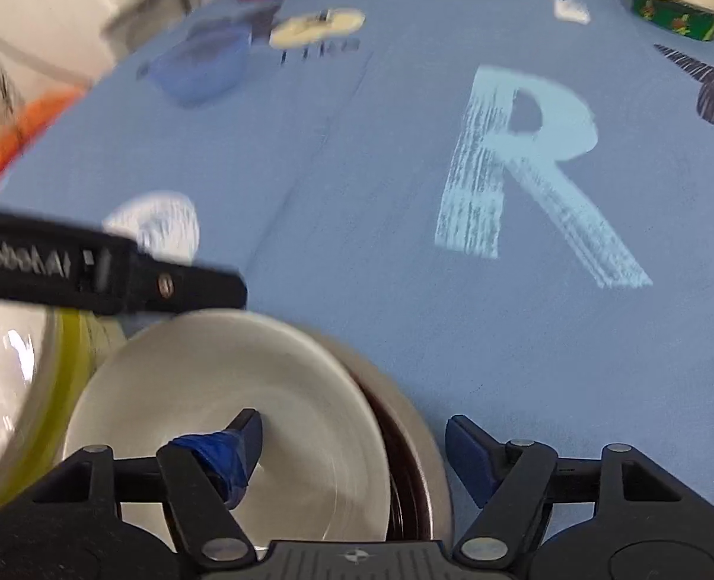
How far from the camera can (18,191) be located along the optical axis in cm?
36.6

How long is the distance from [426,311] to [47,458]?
20.1 cm

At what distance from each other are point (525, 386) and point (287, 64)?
0.358 meters

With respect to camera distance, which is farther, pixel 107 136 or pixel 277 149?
pixel 107 136

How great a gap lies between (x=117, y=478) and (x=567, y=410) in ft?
0.535

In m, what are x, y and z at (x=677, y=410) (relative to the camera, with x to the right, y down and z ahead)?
(0.141, 0.051, 0.151)

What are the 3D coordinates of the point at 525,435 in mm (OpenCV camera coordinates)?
(67, 57, 162)

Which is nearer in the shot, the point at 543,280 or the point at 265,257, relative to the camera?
the point at 543,280

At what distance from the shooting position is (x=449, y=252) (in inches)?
8.63

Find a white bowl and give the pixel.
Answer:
[252, 401]

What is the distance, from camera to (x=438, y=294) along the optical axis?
0.206m

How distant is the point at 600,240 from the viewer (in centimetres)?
20.9

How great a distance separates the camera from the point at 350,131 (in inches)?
11.61

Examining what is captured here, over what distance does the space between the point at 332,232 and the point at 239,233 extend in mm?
57

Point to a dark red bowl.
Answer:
(413, 460)

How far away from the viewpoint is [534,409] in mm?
167

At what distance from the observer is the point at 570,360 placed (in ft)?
0.576

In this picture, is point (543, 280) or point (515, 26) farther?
point (515, 26)

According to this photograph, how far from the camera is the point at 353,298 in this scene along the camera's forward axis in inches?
8.37
